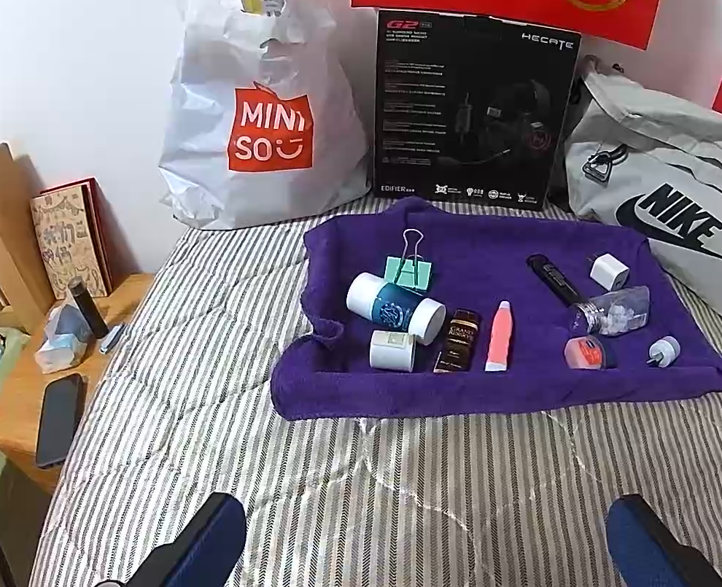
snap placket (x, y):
snap placket not visible
purple towel pixel:
(490, 375)
camera range to the spot at pixel (559, 289):
391 millimetres
nearest pick (the spot at pixel (546, 465), the spot at pixel (132, 84)):
the spot at pixel (546, 465)
